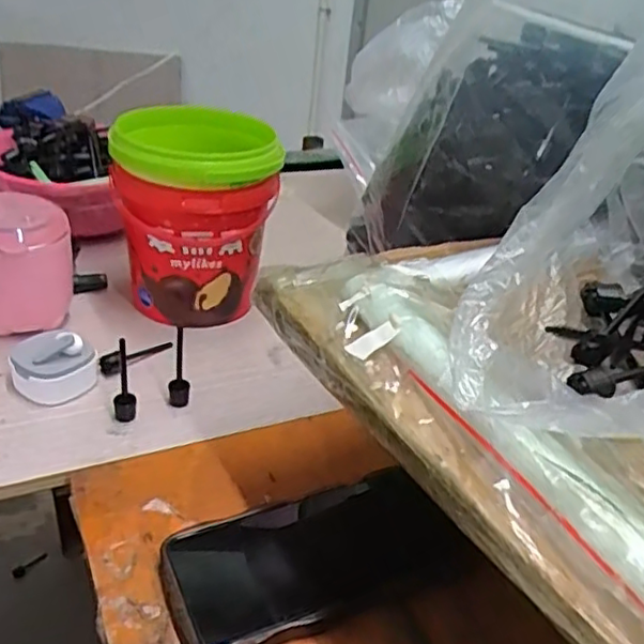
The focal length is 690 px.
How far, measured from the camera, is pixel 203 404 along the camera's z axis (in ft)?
1.646

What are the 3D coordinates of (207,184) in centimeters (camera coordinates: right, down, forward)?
(-8.5, -10.1, 50.7)

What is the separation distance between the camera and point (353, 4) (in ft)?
5.421

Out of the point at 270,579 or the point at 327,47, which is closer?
the point at 270,579

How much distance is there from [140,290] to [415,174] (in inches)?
10.03

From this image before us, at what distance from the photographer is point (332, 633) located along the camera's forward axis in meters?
0.347

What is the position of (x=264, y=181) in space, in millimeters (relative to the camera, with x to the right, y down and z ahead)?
(-44, -109, 536)

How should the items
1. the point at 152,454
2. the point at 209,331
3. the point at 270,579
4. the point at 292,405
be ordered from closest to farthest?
the point at 270,579 → the point at 152,454 → the point at 292,405 → the point at 209,331

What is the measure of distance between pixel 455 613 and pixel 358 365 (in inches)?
5.96

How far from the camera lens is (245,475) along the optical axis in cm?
44.2

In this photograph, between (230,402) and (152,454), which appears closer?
(152,454)

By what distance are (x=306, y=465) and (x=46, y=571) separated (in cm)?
92.5

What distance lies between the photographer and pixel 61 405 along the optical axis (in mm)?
480

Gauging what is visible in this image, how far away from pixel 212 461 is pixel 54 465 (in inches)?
3.86

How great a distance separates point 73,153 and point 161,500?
1.296 ft

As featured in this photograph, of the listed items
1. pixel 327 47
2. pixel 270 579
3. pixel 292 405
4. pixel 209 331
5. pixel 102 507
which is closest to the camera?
pixel 270 579

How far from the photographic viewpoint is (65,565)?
1.183 metres

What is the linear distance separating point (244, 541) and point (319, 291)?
0.143 meters

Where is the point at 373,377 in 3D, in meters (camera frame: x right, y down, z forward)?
(0.023, 0.025, 0.308)

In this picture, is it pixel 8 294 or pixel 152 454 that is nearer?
pixel 152 454

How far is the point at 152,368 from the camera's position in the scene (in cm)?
54.6

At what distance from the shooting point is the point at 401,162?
493 millimetres

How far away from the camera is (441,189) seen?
474 mm
